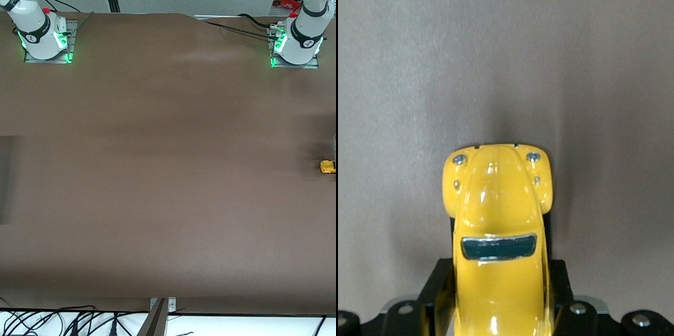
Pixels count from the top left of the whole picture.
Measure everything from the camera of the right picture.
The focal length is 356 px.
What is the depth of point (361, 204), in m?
0.17
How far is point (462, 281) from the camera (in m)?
0.14
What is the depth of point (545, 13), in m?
0.16
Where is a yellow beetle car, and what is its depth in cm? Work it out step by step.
Pixel: (497, 244)
Edge pixels: (453, 251), (546, 251)
Size in the image = 546 - 453 = 93 px
Physical size: about 3.7 cm
Distance from the camera = focal length * physical size / size in the image = 356 * 3.7 / 93 = 14.2 cm
